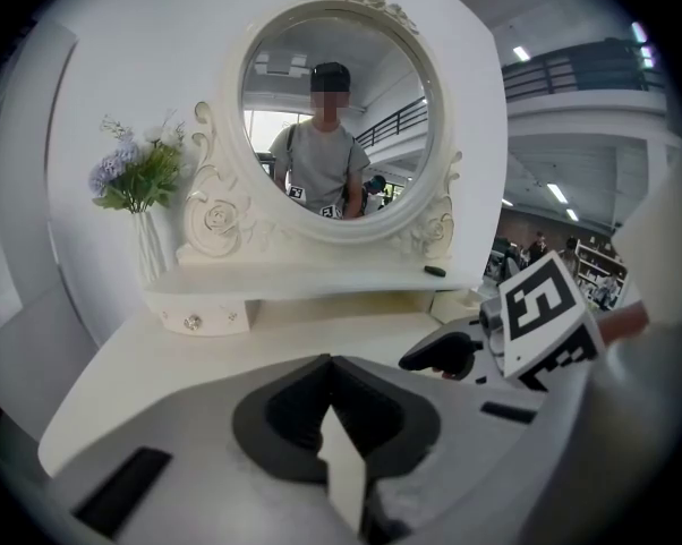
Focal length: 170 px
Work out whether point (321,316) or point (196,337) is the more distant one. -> point (321,316)
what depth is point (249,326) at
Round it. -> approx. 27 cm
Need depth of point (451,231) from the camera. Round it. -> approx. 44 cm
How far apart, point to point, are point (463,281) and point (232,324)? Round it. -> approx. 49 cm
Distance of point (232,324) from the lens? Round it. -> approx. 25 cm
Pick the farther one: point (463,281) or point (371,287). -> point (463,281)
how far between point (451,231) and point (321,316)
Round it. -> approx. 43 cm
